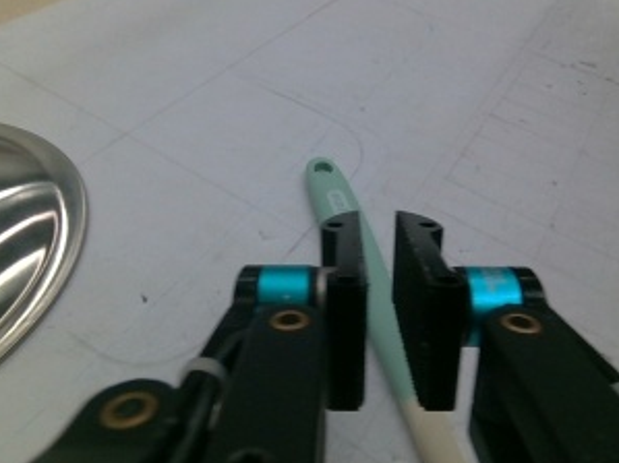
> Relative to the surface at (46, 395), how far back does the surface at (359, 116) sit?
The range offset of the surface at (359, 116) beyond the surface at (46, 395) is 8.9 centimetres.
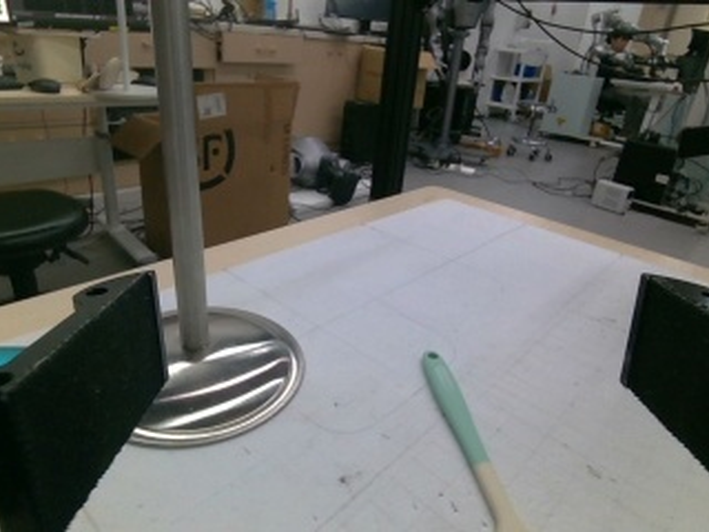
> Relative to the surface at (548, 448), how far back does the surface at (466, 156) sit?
The range offset of the surface at (466, 156) beyond the surface at (548, 448) is 386.5 centimetres.
